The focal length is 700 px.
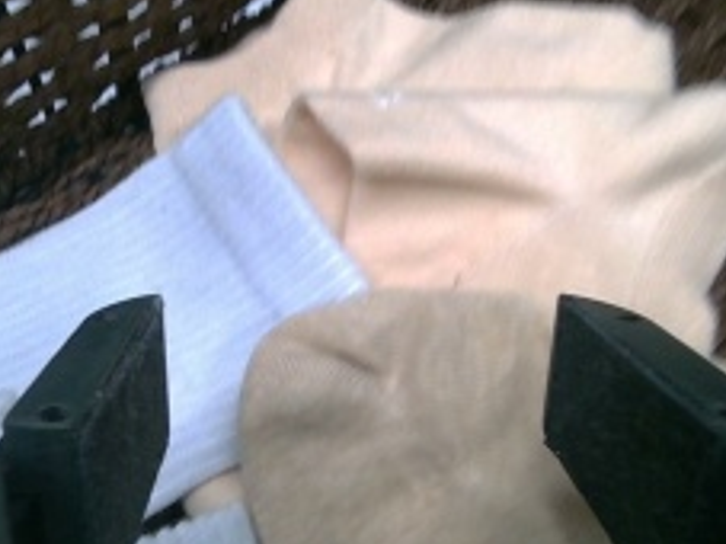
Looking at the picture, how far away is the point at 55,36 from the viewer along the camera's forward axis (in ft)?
0.477

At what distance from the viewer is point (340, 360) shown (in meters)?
0.123

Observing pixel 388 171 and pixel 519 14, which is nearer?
pixel 388 171

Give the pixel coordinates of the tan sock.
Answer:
[407, 484]

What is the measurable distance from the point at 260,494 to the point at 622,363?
6.3cm

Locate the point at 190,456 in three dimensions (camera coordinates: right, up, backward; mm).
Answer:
(-32, -34, -124)

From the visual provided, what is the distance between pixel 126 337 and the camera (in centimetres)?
8.6

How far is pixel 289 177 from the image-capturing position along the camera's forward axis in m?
0.141

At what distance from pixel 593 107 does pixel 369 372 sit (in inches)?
3.03

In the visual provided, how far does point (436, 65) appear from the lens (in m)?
0.167

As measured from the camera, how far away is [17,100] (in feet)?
0.490

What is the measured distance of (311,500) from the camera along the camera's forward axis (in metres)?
0.115

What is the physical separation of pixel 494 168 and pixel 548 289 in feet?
0.085

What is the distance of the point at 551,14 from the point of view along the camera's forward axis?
0.574 ft

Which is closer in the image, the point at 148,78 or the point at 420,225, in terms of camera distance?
the point at 420,225

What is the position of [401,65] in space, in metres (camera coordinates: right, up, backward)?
(0.009, 0.049, -0.170)

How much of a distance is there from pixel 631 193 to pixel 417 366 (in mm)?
59

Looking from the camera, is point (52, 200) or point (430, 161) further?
point (52, 200)
